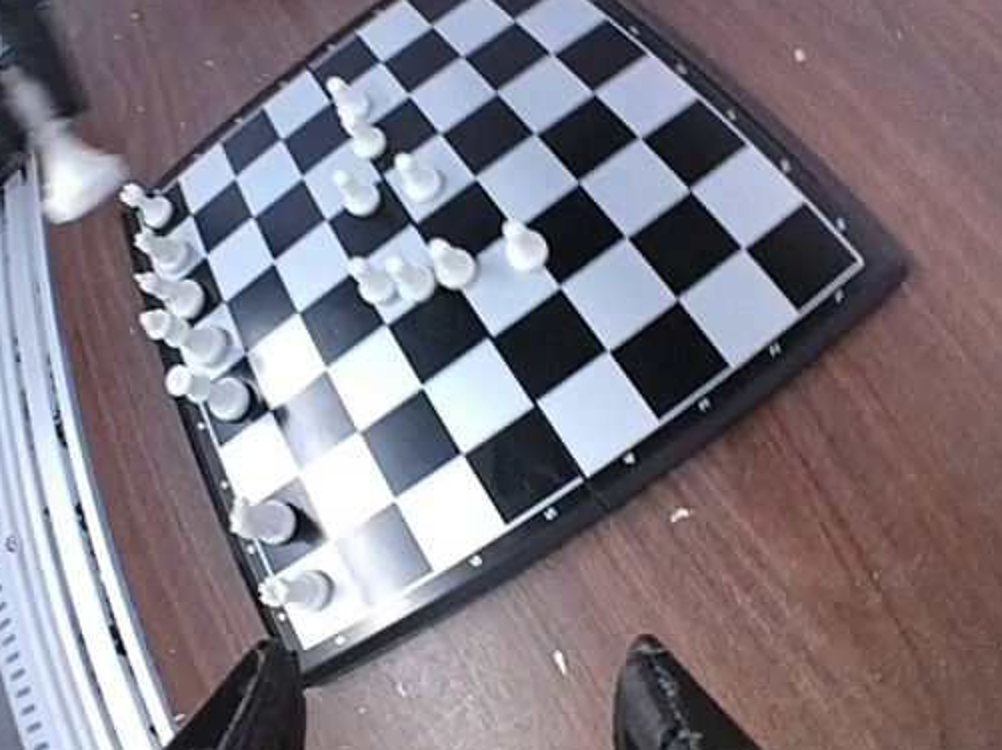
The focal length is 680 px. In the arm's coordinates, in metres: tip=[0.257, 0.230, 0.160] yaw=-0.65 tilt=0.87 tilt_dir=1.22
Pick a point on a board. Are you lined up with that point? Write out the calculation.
Board: at (637, 175)
Going straight down, the gripper lands at: (597, 616)
Error right in the picture ≈ 0.033 m
Error up in the picture ≈ 0.163 m
Picture right, in the arm's axes = (cos(yaw), sin(yaw)) = (cos(-0.65), sin(-0.65)) = (0.796, -0.605)
Picture up, in the arm's axes = (-sin(yaw), cos(yaw)) = (0.605, 0.796)
Move = error right × picture right + error up × picture up = 0.033 × (0.796, -0.605) + 0.163 × (0.605, 0.796) = (0.125, 0.110) m
Goal = tip + move = (0.257, 0.230) + (0.125, 0.110) = (0.382, 0.340) m
Distance to move = √(0.125² + 0.110²) = 0.167 m
Lined up (within 0.02 m)? 0.167 ≥ 0.02, so no
